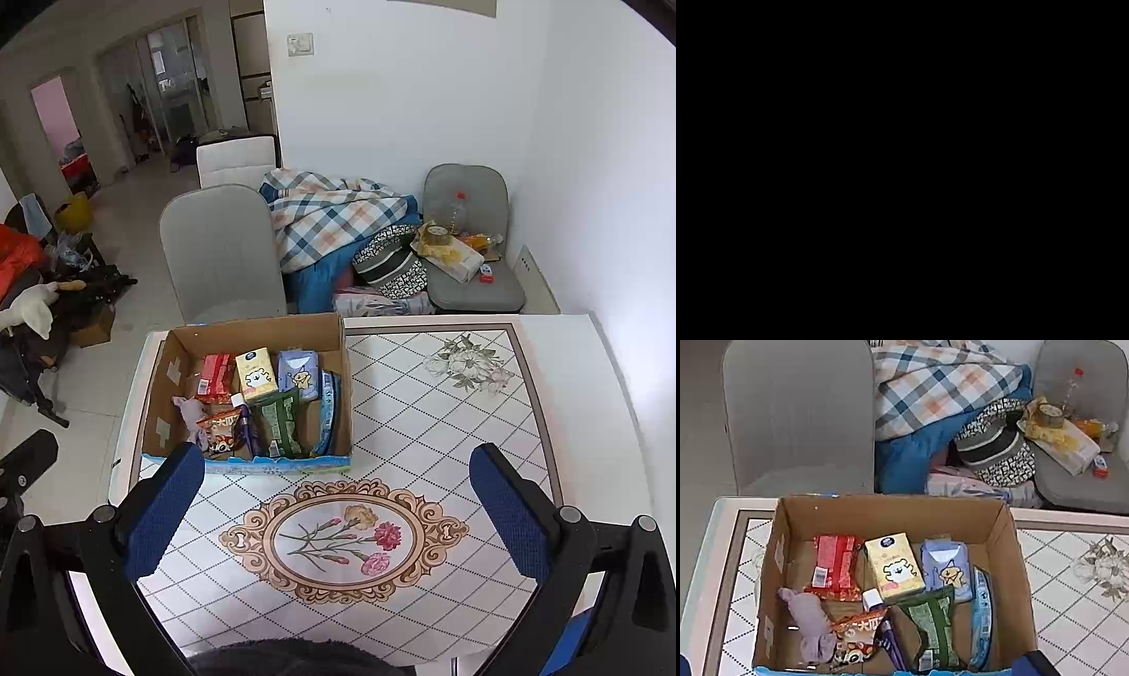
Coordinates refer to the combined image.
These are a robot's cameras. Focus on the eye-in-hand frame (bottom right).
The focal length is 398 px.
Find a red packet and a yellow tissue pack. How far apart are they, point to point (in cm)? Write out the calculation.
Red packet: at (834, 564), depth: about 59.4 cm
Yellow tissue pack: at (895, 568), depth: about 57.5 cm
Gap in the image plane: about 9.0 cm
Depth gap = 59.4 - 57.5 = 1.9 cm
Straight-line distance = sqrt(gap in the image plane^2 + depth gap^2) = sqrt(9.0^2 + 1.9^2) = 9.2 cm
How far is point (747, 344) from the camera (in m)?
0.87
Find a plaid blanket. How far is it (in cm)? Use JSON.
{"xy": [931, 377], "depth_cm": 105.6}
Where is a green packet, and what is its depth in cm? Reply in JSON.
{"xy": [931, 622], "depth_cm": 51.3}
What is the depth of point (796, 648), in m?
0.55
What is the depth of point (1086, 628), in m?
0.56
